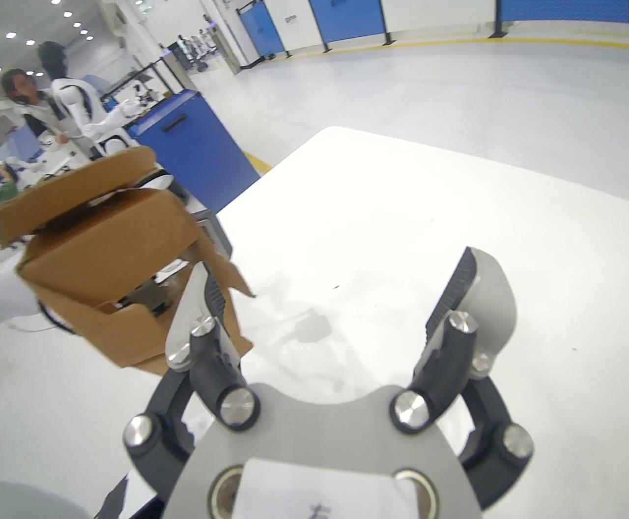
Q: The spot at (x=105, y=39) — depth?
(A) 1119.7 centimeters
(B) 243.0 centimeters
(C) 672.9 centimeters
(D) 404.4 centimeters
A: D
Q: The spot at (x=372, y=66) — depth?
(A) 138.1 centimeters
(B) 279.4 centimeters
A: B
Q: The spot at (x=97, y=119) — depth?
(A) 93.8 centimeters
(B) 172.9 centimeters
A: B
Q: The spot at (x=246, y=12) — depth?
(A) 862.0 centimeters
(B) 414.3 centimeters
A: B
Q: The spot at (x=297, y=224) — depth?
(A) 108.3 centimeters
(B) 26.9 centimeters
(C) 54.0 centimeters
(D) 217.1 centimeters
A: C
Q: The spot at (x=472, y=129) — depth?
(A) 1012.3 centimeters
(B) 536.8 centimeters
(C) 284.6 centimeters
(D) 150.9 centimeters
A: D
